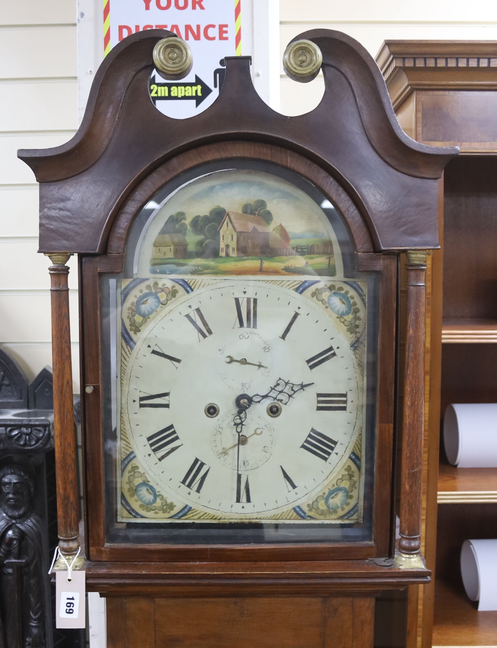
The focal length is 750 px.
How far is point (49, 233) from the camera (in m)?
0.99
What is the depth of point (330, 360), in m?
1.04
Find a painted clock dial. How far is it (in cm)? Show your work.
Pixel: (241, 360)
Opposite edges: (236, 168), (246, 521)
Span in pixels = √((246 − 236)² + (521 − 168)²) = 353 px
Real span ≈ 48.6 cm
Depth = focal length × real span / span in pixels = 750 × 48.6 / 353 = 103.3 cm
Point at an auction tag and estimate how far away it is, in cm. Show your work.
Pixel: (70, 599)
Opposite edges: (70, 627), (71, 570)
Span in pixels = √((71 − 70)² + (627 − 570)²) = 57 px
Real span ≈ 7.7 cm
Depth = focal length × real span / span in pixels = 750 × 7.7 / 57 = 101.3 cm
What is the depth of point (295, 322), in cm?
103.6
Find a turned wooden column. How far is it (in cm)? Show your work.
Pixel: (413, 413)
Opposite edges: (408, 566), (418, 250)
Span in pixels = √((418 − 408)² + (566 − 250)²) = 316 px
Real span ≈ 42.8 cm
Depth = focal length × real span / span in pixels = 750 × 42.8 / 316 = 101.6 cm
